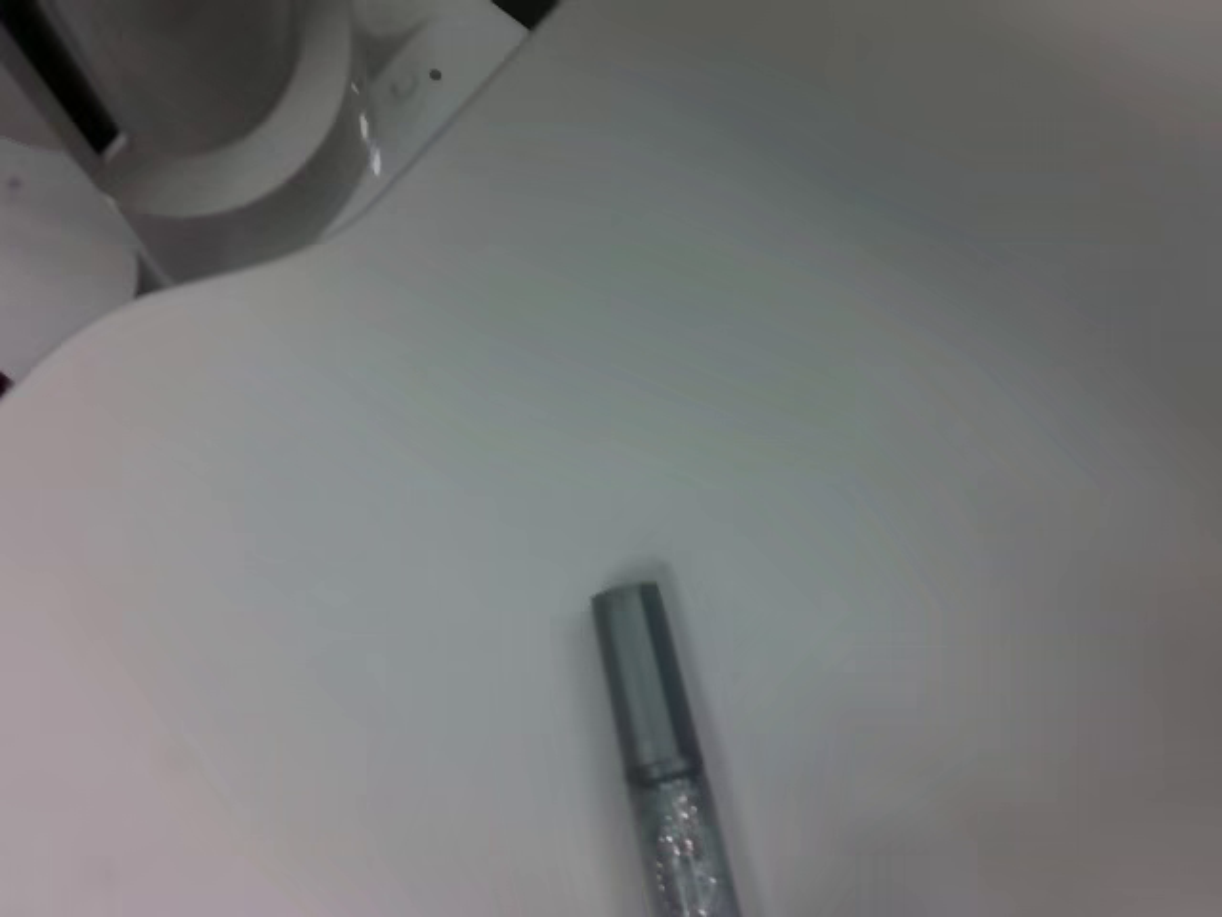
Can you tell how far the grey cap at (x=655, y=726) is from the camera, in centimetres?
Estimated at 19.7 centimetres.

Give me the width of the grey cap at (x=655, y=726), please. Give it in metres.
Around 0.013 metres, I'd say.

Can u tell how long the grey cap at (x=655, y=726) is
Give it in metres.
close to 0.033 metres

